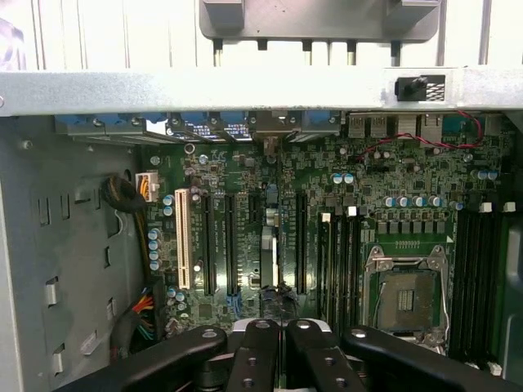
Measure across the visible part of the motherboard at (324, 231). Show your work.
Actual size ≈ 27.3 cm
Edges: (149, 230), (459, 233)
Size in pixels = √((459 - 149)² + (233 - 230)²) = 310 px
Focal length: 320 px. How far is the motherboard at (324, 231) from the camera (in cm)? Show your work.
Distance from the camera = focal length × actual size / size in pixels = 320 × 27.3 / 310 = 28.2 cm
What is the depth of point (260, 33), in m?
0.28
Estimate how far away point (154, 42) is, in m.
0.28
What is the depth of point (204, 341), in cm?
9.5
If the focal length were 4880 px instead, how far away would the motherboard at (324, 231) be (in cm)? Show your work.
Distance from the camera = focal length × actual size / size in pixels = 4880 × 27.3 / 310 = 429.8 cm
